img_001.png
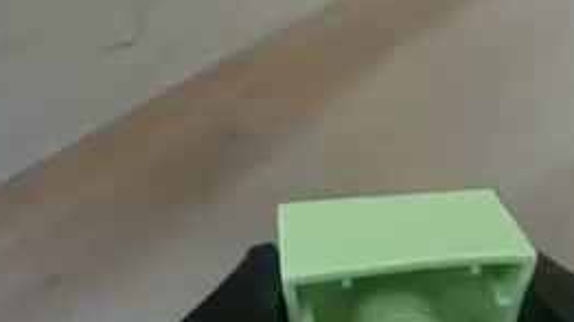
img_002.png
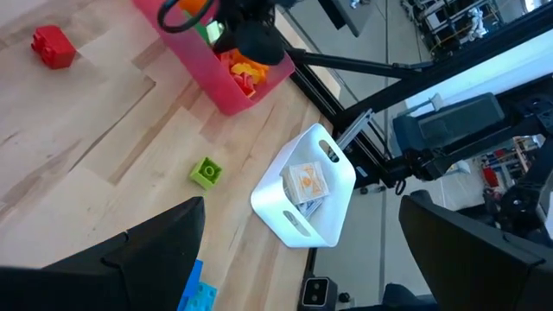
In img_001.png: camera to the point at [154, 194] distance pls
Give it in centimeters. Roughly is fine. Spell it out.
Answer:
twelve centimetres
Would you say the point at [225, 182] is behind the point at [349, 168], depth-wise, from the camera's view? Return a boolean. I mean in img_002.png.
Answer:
false
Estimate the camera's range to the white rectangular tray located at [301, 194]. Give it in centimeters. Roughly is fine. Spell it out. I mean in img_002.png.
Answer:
forty-seven centimetres
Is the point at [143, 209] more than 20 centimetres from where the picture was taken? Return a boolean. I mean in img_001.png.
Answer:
false
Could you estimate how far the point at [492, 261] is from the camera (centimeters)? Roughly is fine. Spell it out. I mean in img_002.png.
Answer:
seven centimetres
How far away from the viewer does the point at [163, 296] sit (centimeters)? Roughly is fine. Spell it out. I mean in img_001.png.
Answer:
twelve centimetres
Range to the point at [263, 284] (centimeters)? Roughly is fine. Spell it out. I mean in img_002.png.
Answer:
forty-one centimetres
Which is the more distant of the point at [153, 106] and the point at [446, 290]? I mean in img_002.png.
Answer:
the point at [153, 106]
